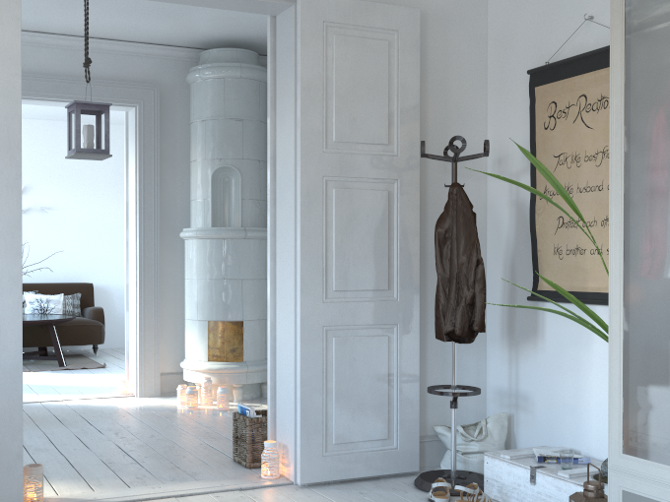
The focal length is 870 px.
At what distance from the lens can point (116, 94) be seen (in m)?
6.79

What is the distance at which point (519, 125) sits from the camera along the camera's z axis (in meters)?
4.50

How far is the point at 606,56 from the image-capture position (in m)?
3.94

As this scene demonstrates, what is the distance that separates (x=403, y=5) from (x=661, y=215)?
2.00 metres

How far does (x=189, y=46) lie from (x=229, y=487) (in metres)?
4.08

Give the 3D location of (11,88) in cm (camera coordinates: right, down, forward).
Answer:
(-133, -67, 353)

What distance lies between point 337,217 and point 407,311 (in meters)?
0.61

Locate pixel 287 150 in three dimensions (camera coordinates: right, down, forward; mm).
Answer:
(-236, -494, 4289)

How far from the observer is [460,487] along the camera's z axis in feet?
12.2

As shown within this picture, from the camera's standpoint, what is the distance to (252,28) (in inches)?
255

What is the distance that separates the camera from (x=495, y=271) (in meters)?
4.66

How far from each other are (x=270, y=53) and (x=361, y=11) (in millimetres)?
509

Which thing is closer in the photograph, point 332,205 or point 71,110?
point 332,205

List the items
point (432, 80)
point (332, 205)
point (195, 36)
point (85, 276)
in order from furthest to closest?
1. point (85, 276)
2. point (195, 36)
3. point (432, 80)
4. point (332, 205)

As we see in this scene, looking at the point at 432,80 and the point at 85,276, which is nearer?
the point at 432,80

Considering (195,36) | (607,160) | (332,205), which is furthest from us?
(195,36)

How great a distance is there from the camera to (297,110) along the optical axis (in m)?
4.16

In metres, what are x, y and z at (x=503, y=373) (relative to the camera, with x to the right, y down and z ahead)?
(0.87, 0.64, 4.59)

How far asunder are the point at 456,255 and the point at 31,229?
7.50 meters

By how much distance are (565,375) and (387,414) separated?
0.86 m

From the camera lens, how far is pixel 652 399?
209 inches

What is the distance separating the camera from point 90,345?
382 inches
